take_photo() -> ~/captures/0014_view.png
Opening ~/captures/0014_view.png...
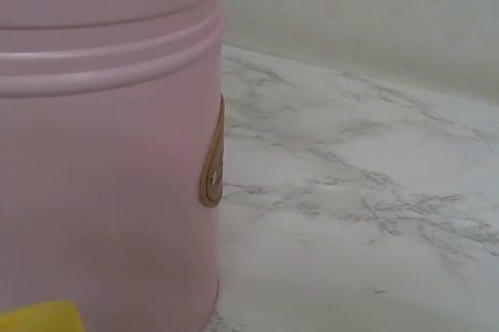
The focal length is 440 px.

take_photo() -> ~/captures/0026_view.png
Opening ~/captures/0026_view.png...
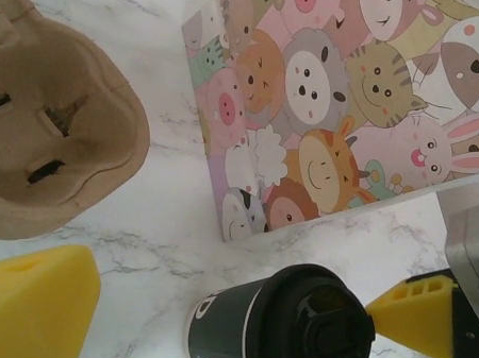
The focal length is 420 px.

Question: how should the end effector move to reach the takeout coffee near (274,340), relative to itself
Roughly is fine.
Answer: Looks like 18 mm left, 136 mm down and 77 mm forward.

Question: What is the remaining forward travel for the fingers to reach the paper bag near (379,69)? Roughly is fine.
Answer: Looks like 169 mm.

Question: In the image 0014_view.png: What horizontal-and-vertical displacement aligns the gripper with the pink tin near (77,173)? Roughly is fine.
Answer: Needs 61 mm left and 20 mm up to point at the pink tin near (77,173).

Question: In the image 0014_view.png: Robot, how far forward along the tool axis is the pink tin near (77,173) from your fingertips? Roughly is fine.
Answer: 35 mm along the approach axis.

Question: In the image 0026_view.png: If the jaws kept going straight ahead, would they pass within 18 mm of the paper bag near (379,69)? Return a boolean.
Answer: false

